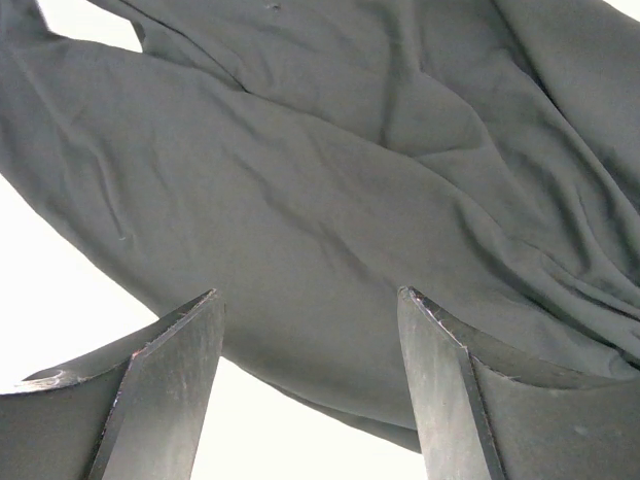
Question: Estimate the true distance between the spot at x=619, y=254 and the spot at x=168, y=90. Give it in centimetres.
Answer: 40.3 cm.

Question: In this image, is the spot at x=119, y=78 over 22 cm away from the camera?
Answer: Yes.

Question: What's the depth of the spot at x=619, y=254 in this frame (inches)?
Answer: 12.0 in.

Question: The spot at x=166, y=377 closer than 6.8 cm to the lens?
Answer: No.

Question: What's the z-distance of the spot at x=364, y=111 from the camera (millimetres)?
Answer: 344 mm.

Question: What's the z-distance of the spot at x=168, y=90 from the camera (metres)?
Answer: 0.374 m.

